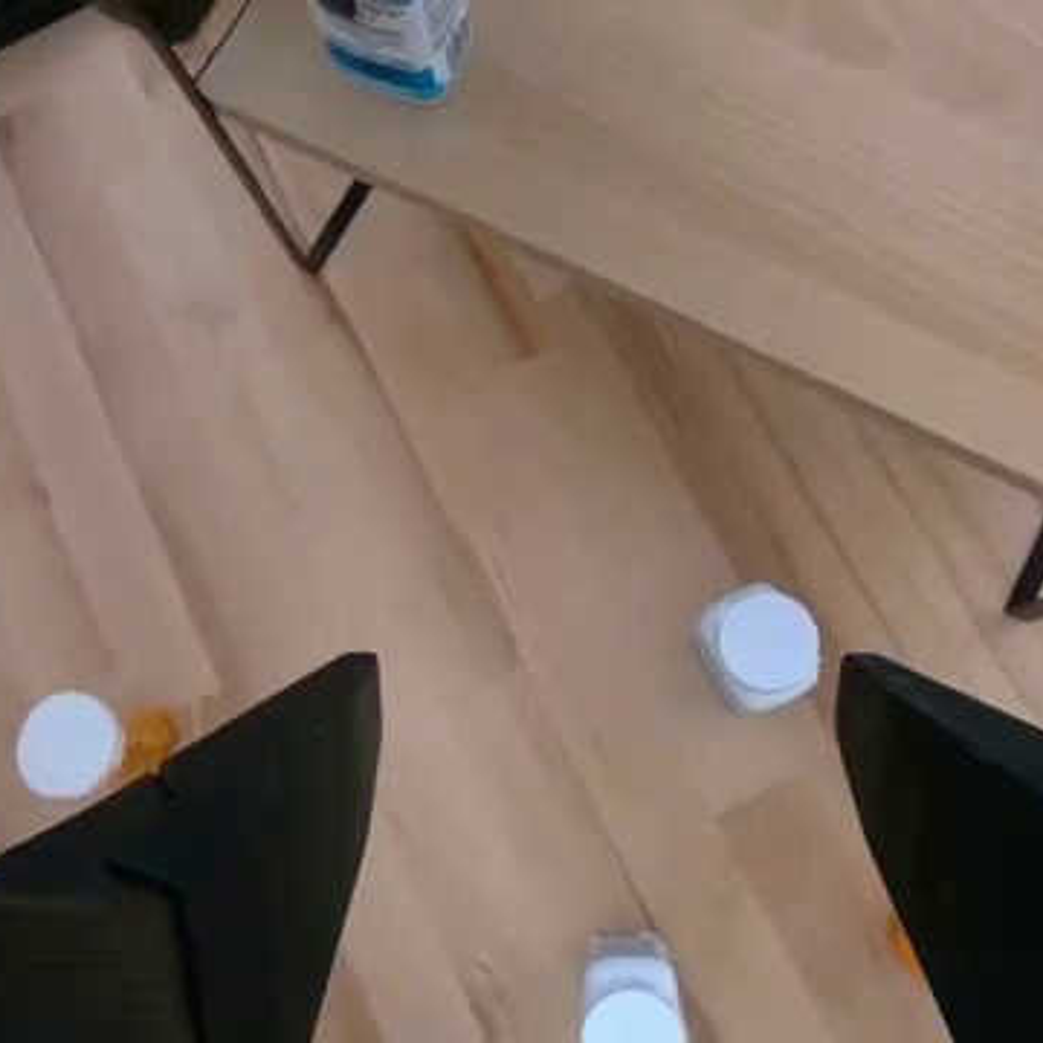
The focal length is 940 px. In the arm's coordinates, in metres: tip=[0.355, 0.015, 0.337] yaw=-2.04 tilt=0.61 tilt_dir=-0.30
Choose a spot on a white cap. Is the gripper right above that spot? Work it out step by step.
White cap: at (70, 737)
Spot straight below the gripper: (643, 739)
Gap right in the image ≈ -0.242 m
Gap up in the image ≈ 0.000 m
Image right, in the arm's axes = (cos(yaw), sin(yaw)) = (cos(-2.04), sin(-2.04)) = (-0.452, -0.892)
Image up, in the arm's axes = (-sin(yaw), cos(yaw)) = (0.892, -0.452)
Move = gap right * image right + gap up * image up = -0.242 * (-0.452, -0.892) + 0.000 * (0.892, -0.452) = (0.109, 0.216) m
Target = tip + move = (0.355, 0.015) + (0.109, 0.216) = (0.464, 0.231) m
Distance to move = sqrt(0.109^2 + 0.216^2) = 0.242 m
Lined up (within 0.02 m)? 0.242 >= 0.02, so no
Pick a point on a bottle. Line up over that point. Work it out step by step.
Bottle: at (407, 68)
Spot straight below the gripper: (643, 739)
Gap right in the image ≈ -0.079 m
Gap up in the image ≈ 0.237 m
Image right, in the arm's axes = (cos(yaw), sin(yaw)) = (cos(-2.04), sin(-2.04)) = (-0.452, -0.892)
Image up, in the arm's axes = (-sin(yaw), cos(yaw)) = (0.892, -0.452)
Move = gap right * image right + gap up * image up = -0.079 * (-0.452, -0.892) + 0.237 * (0.892, -0.452) = (0.247, -0.037) m
Target = tip + move = (0.355, 0.015) + (0.247, -0.037) = (0.602, -0.022) m
Distance to move = sqrt(0.247^2 + (-0.037)^2) = 0.250 m
Lined up before moving (within 0.02 m)? 0.250 >= 0.02, so no
